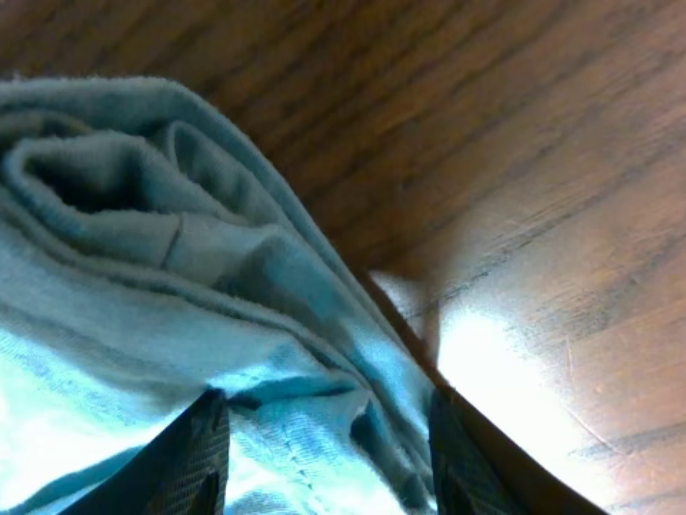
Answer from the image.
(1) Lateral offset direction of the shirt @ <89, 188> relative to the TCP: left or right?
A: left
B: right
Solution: A
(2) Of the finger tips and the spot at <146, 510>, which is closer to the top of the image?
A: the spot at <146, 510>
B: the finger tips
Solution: B
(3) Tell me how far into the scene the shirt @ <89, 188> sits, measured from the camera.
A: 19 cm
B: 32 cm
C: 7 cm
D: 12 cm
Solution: C
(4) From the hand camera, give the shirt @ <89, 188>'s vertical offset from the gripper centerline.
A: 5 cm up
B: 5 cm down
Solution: A
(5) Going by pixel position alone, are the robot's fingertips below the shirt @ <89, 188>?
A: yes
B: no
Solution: A
